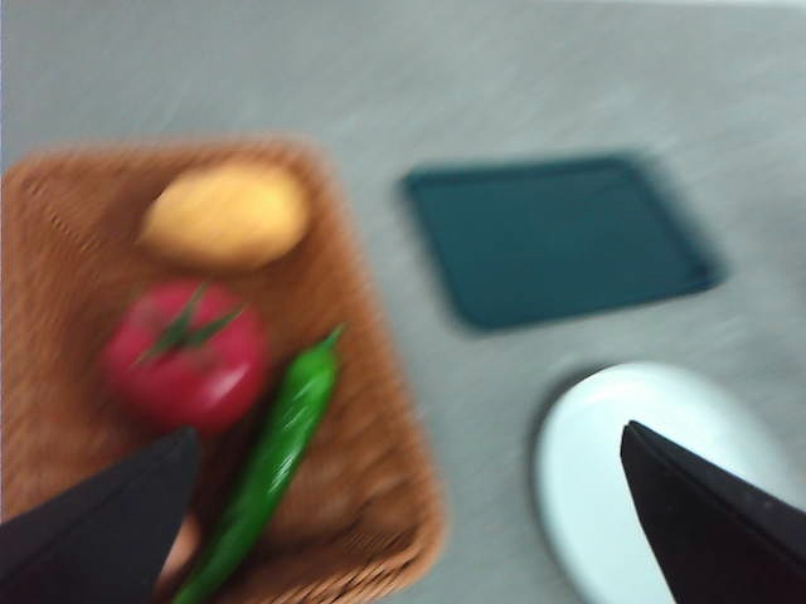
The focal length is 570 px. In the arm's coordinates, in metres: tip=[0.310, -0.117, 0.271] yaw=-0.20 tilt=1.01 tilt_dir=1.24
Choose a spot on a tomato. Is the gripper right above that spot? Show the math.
Tomato: pixel (199, 384)
Going straight down, the gripper lands at: (338, 594)
Offset right in the picture ~ -0.078 m
Offset up in the picture ~ 0.090 m
Picture right, in the arm's axes = (cos(yaw), sin(yaw)) = (cos(-0.20), sin(-0.20)) = (0.980, -0.199)
Picture up, in the arm's axes = (-sin(yaw), cos(yaw)) = (0.199, 0.980)
Move = offset right * picture right + offset up * picture up = -0.078 * (0.980, -0.199) + 0.090 * (0.199, 0.980) = (-0.059, 0.104) m
Goal = tip + move = (0.310, -0.117) + (-0.059, 0.104) = (0.251, -0.013) m
Distance to move = sqrt((-0.059)**2 + 0.104**2) = 0.120 m
Lined up (within 0.02 m)? 0.120 >= 0.02, so no
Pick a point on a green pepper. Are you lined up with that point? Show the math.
Green pepper: pixel (309, 380)
Going straight down, the gripper lands at: (338, 594)
Offset right in the picture ~ -0.024 m
Offset up in the picture ~ 0.114 m
Picture right, in the arm's axes = (cos(yaw), sin(yaw)) = (cos(-0.20), sin(-0.20)) = (0.980, -0.199)
Picture up, in the arm's axes = (-sin(yaw), cos(yaw)) = (0.199, 0.980)
Move = offset right * picture right + offset up * picture up = -0.024 * (0.980, -0.199) + 0.114 * (0.199, 0.980) = (-0.001, 0.116) m
Goal = tip + move = (0.310, -0.117) + (-0.001, 0.116) = (0.309, -0.001) m
Distance to move = sqrt((-0.001)**2 + 0.116**2) = 0.116 m
Lined up (within 0.02 m)? 0.116 >= 0.02, so no
